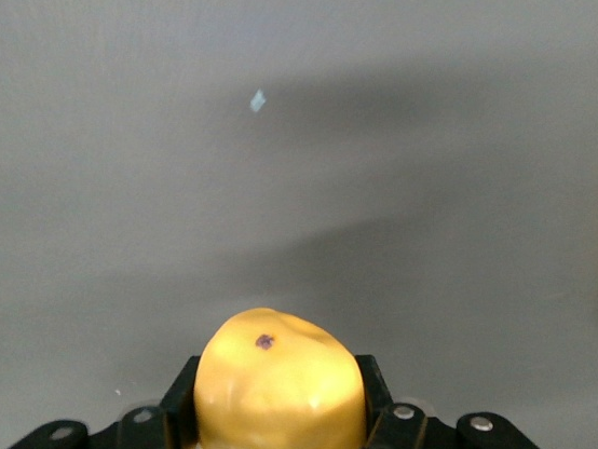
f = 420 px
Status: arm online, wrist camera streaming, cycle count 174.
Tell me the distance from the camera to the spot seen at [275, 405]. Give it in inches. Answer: 4.7 in
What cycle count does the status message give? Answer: 174 cycles
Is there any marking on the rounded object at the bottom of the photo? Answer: Yes, it has a small dark brownish-purple spot near its top.
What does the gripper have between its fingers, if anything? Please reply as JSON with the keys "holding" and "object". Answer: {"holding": true, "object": "smooth yellow rounded object, like a fruit"}
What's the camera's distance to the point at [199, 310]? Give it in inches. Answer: 10.6 in
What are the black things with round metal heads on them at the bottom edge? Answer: The gripper's fingers
